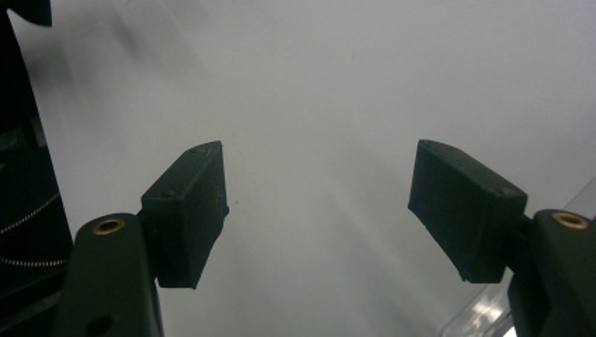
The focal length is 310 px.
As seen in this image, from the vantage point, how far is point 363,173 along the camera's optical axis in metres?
0.19

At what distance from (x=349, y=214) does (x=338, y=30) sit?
15.7 cm

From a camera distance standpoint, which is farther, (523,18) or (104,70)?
(104,70)

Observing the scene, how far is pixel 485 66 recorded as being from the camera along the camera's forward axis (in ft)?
0.67

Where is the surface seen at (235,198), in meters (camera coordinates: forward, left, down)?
(0.203, 0.041, 0.020)

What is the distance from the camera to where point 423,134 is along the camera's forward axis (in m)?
0.19

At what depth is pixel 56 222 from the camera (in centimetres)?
26.0

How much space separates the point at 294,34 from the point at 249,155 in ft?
0.39

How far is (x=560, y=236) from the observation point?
0.06 meters

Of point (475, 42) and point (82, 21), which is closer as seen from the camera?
point (475, 42)

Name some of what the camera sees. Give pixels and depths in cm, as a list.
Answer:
- stand (480, 316): 14.4 cm

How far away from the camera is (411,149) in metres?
0.19

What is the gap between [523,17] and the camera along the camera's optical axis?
0.704 feet

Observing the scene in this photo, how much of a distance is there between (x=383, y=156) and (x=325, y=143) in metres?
0.04

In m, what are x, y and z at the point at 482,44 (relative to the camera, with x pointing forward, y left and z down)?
(0.213, -0.130, -0.087)

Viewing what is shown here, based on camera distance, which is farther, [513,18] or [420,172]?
[513,18]

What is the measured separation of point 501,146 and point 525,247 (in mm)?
131

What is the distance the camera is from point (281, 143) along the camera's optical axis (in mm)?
213
